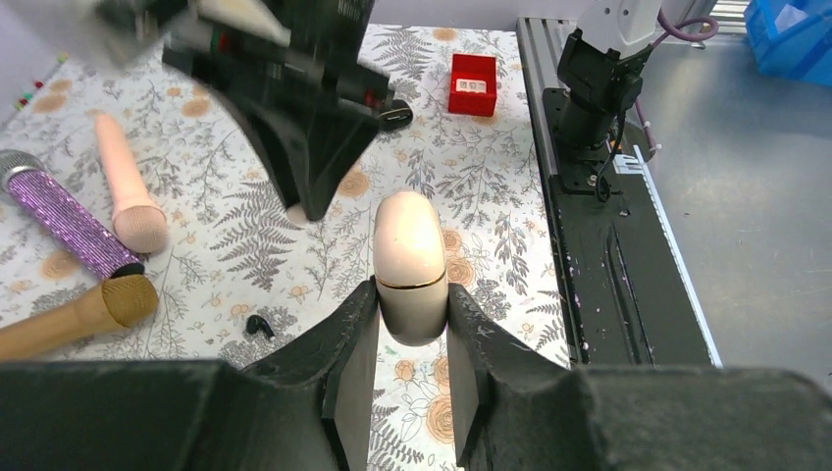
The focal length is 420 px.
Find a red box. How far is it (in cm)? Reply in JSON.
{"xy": [472, 68], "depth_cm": 62.6}
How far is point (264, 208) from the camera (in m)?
0.488
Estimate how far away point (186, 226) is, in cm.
47.1
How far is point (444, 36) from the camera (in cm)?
70.8
